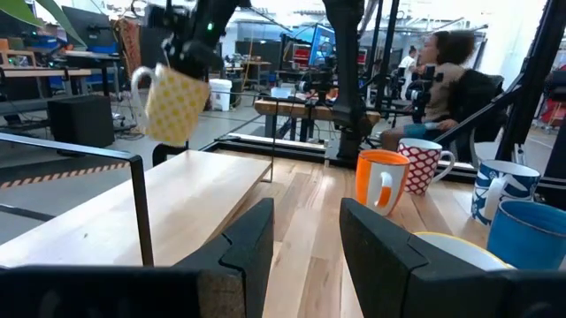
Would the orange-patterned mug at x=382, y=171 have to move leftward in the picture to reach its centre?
Yes
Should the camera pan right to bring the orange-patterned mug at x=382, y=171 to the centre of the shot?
Yes
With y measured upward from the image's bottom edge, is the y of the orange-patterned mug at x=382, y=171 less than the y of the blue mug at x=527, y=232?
No
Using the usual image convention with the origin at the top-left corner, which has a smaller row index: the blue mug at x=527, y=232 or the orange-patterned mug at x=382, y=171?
The orange-patterned mug
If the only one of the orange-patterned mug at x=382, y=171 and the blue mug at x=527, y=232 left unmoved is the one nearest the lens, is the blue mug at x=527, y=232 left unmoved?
Yes
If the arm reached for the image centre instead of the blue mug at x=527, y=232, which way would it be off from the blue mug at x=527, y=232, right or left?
Left
